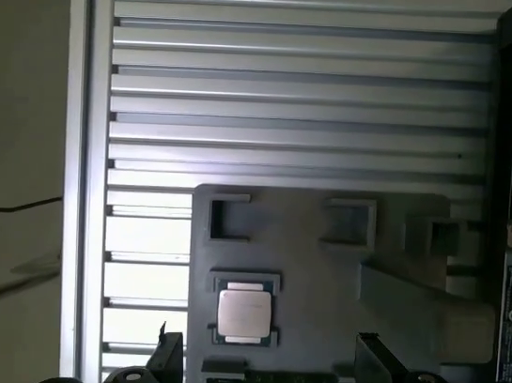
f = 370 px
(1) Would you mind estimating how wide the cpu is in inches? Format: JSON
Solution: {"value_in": 1.7}
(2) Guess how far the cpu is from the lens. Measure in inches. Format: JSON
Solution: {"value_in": 11.7}
